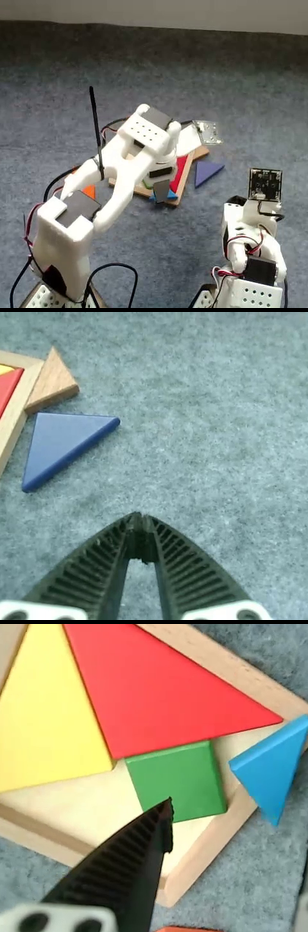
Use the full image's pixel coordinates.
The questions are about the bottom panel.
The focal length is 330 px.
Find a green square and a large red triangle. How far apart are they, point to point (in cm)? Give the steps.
Green square: at (176, 780), depth ≈ 13.6 cm
Large red triangle: at (147, 680), depth ≈ 11.9 cm
Gap across the image ≈ 3.8 cm
Depth gap = 13.6 − 11.9 = 1.7 cm
Total distance = √(gap across the image² + depth gap²) = √(3.8² + 1.7²) = 4.2 cm
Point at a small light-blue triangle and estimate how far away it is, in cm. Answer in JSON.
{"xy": [271, 765], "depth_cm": 12.3}
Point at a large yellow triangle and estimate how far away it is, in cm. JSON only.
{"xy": [42, 717], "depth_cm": 12.5}
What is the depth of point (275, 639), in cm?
12.2
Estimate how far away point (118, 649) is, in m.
0.115
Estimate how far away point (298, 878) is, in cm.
17.0
